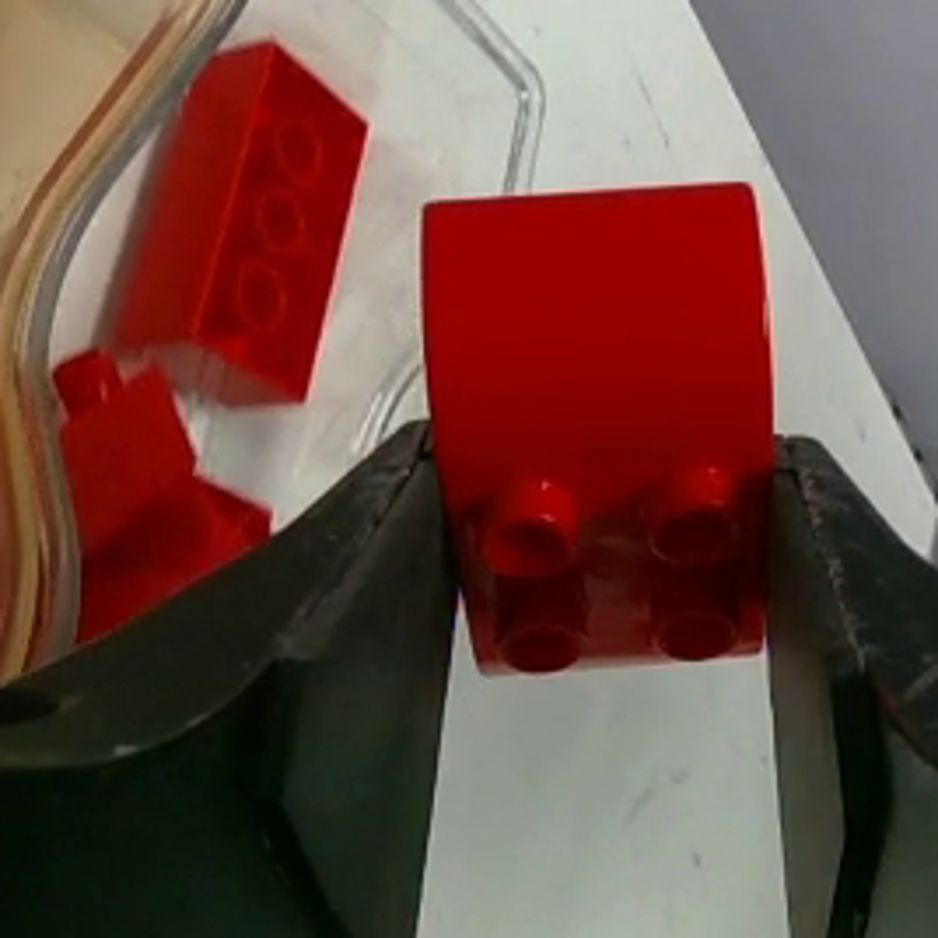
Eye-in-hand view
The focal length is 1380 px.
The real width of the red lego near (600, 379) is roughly 0.032 metres.
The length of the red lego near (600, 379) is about 0.049 metres.
